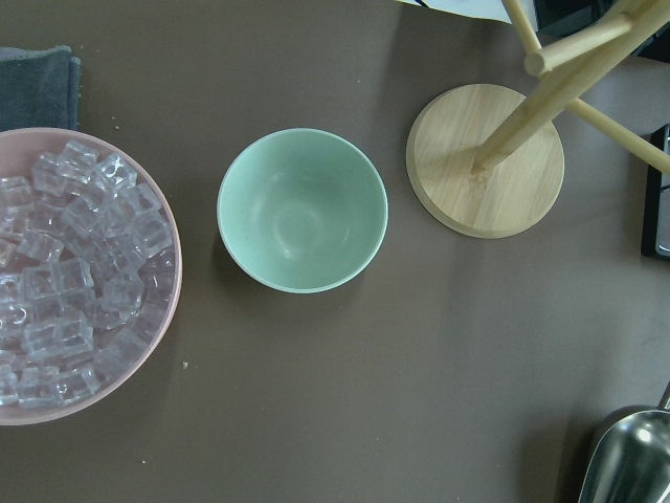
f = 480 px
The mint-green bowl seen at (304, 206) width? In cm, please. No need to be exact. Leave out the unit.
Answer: 13
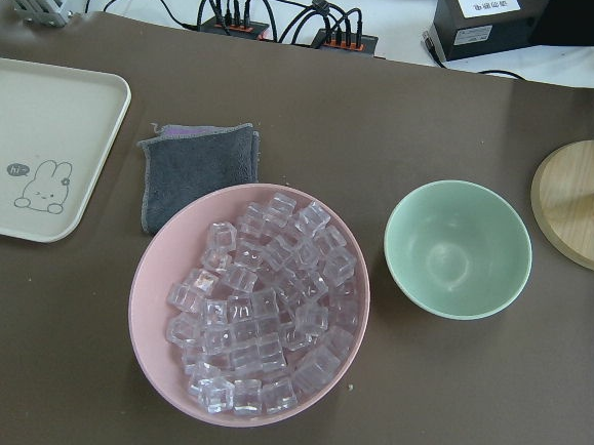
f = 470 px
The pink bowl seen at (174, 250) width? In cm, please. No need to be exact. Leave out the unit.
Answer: 20
